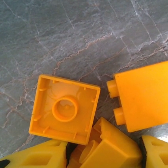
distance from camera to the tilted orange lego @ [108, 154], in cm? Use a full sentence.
The image puts the tilted orange lego @ [108, 154] at a depth of 6.4 cm.
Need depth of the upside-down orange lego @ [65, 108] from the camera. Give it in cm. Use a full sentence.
Seen from the camera, the upside-down orange lego @ [65, 108] lies at a depth of 8.1 cm.
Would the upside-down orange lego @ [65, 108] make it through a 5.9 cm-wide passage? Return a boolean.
true
